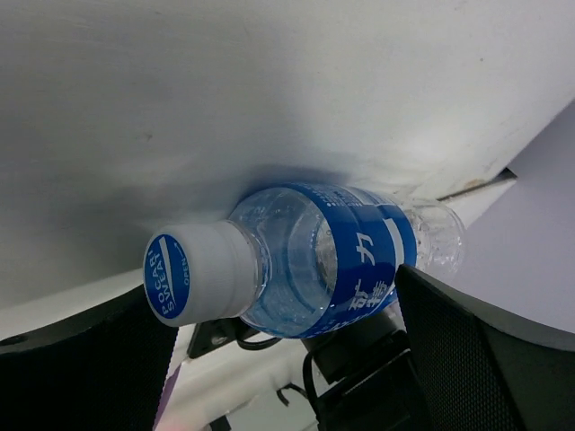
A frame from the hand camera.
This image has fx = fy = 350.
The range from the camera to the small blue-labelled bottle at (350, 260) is 12.2 cm.
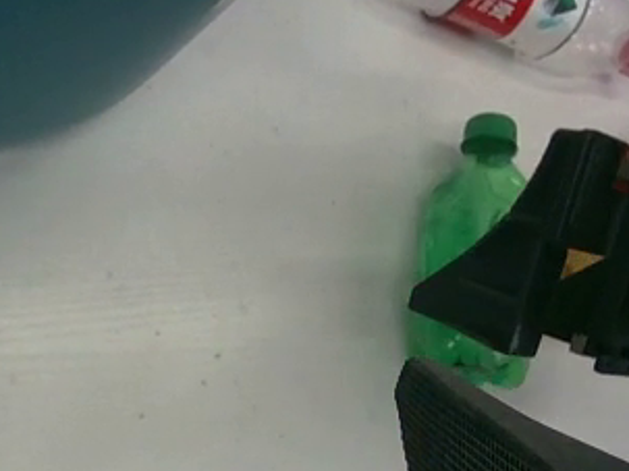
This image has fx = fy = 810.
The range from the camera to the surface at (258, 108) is 45.2 cm.
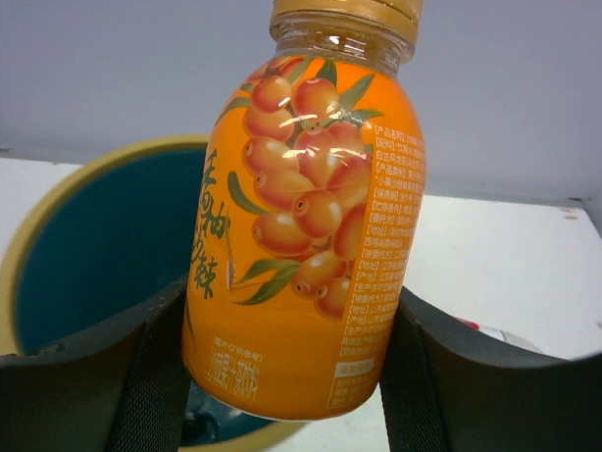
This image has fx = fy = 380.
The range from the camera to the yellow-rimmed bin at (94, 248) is 31.6 cm.
